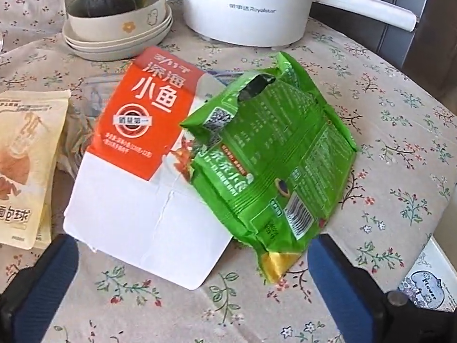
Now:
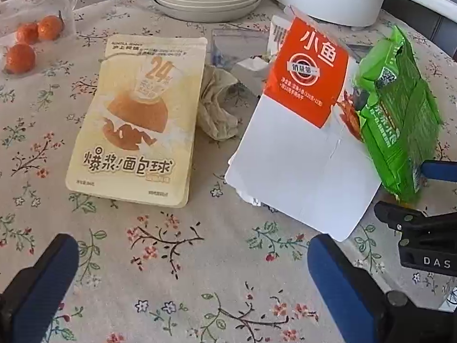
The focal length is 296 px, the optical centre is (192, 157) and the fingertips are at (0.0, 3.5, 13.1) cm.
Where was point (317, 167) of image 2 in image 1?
[150, 218]
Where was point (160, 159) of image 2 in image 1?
[22, 209]
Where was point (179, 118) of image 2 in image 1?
[38, 172]
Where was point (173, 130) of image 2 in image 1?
[32, 182]
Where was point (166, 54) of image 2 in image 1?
[36, 109]
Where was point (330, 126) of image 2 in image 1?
[160, 177]
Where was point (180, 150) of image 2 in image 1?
[36, 200]
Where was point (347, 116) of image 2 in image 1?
[184, 164]
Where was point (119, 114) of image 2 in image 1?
out of view
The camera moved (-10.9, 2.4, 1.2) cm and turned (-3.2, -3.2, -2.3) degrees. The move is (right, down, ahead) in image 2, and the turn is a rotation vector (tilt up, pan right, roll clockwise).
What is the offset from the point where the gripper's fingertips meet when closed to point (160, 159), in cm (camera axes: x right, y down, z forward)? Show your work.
In image 1: (22, 209)
Lens distortion: too large to triangulate
Estimated depth ≈ 21.5 cm
Right of the camera = (x - centre x) * depth / focal length = (160 - 192) * 21.5 / 296 = -2.3 cm
Down from the camera = (y - centre y) * depth / focal length = (159 - 157) * 21.5 / 296 = 0.1 cm
From the fingertips = (right, down, depth) - fingertips = (-2.3, 0.1, 21.5) - (0.0, 3.5, 13.1) = (-2.3, -3.4, 8.4) cm
If I closed now, would that point be between the fingertips? no
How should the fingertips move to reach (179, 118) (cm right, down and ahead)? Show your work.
In image 1: (38, 172)
Lens distortion: too large to triangulate
Estimated depth ≈ 22.4 cm
Right of the camera = (x - centre x) * depth / focal length = (179 - 192) * 22.4 / 296 = -1.0 cm
Down from the camera = (y - centre y) * depth / focal length = (118 - 157) * 22.4 / 296 = -3.0 cm
From the fingertips = (right, down, depth) - fingertips = (-1.0, -3.0, 22.4) - (0.0, 3.5, 13.1) = (-1.0, -6.5, 9.3) cm
If I closed now, would that point be between the fingertips? no
